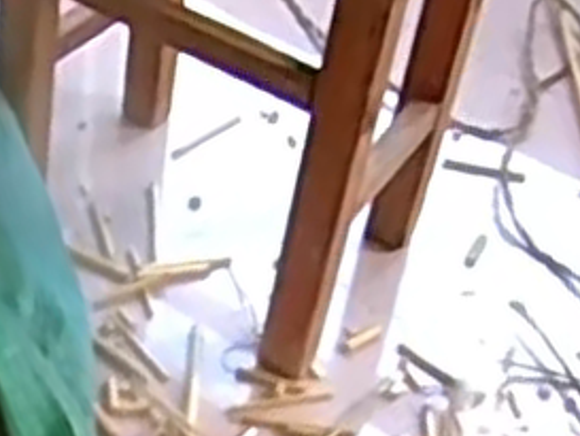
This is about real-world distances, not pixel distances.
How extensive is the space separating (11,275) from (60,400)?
12.3 cm

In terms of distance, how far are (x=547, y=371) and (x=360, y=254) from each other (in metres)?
0.199

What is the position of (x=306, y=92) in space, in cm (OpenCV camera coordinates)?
(1.2, -8.9, 100.4)

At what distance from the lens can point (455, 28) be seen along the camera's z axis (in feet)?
3.847

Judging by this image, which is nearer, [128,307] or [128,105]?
[128,307]

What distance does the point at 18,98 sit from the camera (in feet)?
3.793

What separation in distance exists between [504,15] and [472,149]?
260 millimetres

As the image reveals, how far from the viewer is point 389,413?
3.818 feet

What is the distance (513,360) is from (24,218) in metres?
0.450

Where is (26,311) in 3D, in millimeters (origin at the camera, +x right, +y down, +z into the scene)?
(-189, 67, 1006)

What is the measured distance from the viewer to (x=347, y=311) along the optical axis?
1261 millimetres

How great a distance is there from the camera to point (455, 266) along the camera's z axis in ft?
4.336

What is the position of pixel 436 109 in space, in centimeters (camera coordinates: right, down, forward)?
(12.4, -9.2, 120.9)

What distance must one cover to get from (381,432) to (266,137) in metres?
0.387

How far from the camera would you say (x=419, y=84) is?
120.9 centimetres

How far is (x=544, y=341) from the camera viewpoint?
1.262 meters

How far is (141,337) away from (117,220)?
0.497ft

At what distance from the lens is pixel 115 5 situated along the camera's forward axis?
110.2 cm

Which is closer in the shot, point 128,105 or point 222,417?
point 222,417

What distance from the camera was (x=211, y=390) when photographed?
1.154m
